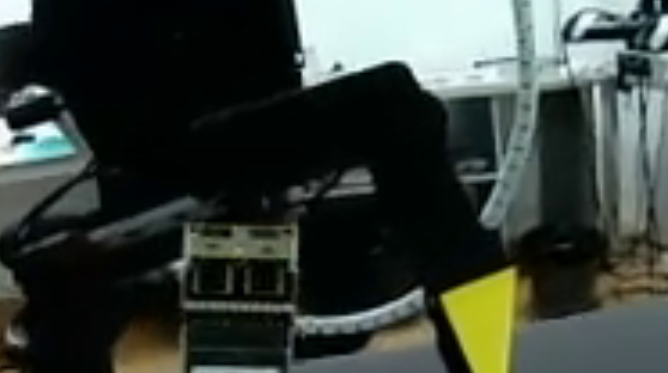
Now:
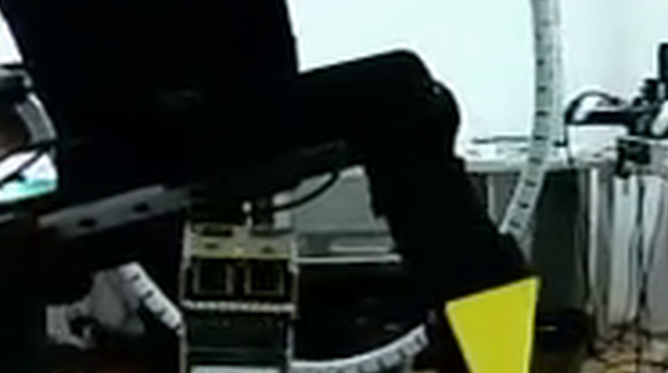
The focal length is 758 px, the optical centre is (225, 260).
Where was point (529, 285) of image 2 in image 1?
[509, 275]
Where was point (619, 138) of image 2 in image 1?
[618, 53]
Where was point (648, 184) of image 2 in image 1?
[650, 98]
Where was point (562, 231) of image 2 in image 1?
[567, 150]
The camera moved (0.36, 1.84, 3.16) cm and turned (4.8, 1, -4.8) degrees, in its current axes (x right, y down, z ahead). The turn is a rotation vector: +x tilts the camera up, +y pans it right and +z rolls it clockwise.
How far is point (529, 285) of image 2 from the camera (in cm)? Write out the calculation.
Same point in image 1: (509, 275)
Lens distortion: too large to triangulate
Estimated depth ≈ 14.4 cm
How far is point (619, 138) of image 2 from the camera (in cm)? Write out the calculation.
Same point in image 1: (618, 53)
Lens distortion: too large to triangulate
Estimated depth ≈ 225.0 cm
